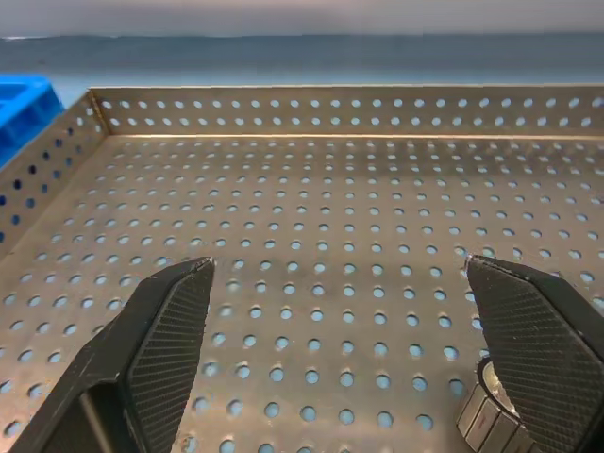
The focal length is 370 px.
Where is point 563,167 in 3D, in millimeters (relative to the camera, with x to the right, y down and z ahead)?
(208, -45, 285)

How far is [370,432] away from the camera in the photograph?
0.530 ft

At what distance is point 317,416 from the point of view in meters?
0.17

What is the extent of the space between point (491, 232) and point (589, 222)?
7.0cm

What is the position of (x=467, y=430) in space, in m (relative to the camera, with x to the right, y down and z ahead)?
(0.073, 0.087, 0.155)

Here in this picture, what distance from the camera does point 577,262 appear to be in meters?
0.23

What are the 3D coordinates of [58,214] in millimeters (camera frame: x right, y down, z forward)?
(-174, -8, 270)

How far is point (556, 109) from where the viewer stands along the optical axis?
291 millimetres

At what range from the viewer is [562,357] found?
0.07 metres

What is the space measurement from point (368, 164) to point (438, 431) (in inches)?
7.78

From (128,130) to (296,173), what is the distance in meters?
0.17

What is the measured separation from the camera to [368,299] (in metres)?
0.21

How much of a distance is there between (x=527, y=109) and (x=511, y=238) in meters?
0.12

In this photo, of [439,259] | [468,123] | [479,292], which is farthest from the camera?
[468,123]

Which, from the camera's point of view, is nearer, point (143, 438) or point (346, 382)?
point (143, 438)

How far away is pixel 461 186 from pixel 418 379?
15.9cm

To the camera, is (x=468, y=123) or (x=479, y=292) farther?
(x=468, y=123)

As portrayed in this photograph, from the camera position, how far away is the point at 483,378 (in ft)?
0.51

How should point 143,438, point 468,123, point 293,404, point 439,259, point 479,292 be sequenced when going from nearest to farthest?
1. point 143,438
2. point 479,292
3. point 293,404
4. point 439,259
5. point 468,123

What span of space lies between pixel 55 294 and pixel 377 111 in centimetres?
26.6

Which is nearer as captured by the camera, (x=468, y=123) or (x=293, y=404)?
(x=293, y=404)

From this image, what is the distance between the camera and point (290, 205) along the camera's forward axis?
27.0 cm

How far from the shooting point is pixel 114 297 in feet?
0.71
